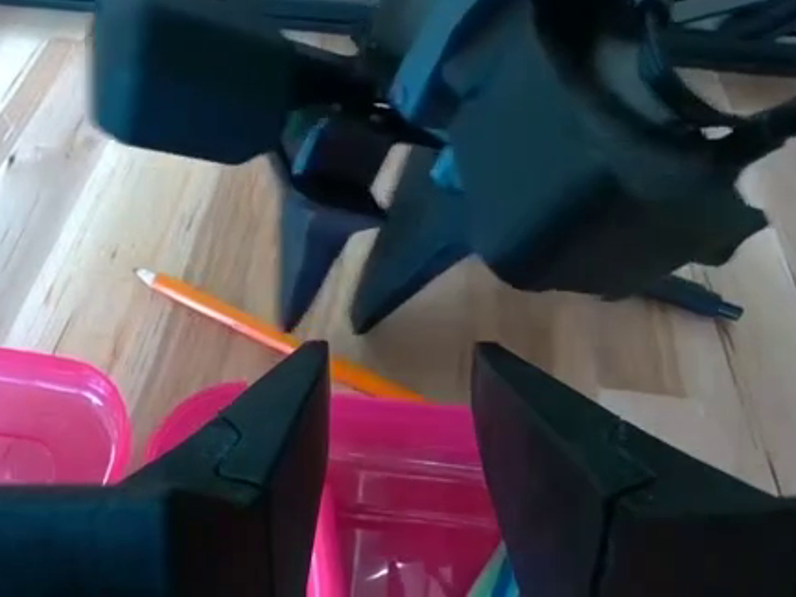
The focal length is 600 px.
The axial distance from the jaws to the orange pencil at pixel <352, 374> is 9.6 centimetres.
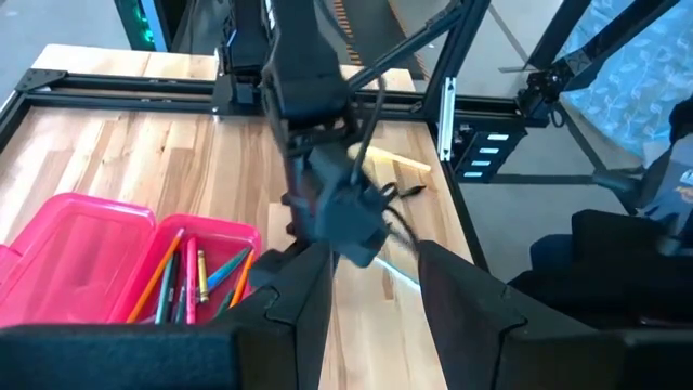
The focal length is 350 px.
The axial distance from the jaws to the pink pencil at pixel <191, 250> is 32.8 centimetres.
